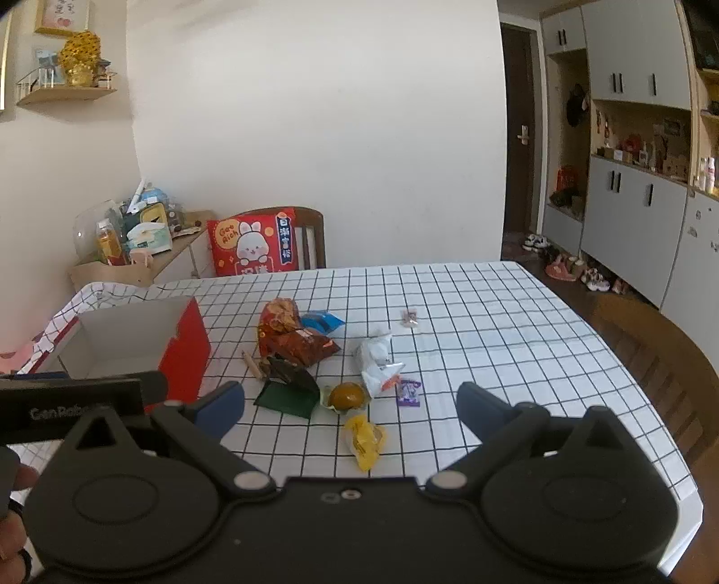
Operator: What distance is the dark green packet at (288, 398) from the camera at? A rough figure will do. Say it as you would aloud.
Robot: Forty-three centimetres
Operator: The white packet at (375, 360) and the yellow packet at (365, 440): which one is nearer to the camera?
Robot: The yellow packet
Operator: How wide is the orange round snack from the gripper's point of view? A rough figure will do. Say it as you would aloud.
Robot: Five centimetres
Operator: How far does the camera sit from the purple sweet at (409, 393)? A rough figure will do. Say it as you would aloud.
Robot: Forty-three centimetres
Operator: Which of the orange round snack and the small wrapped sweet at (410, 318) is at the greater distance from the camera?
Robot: The small wrapped sweet
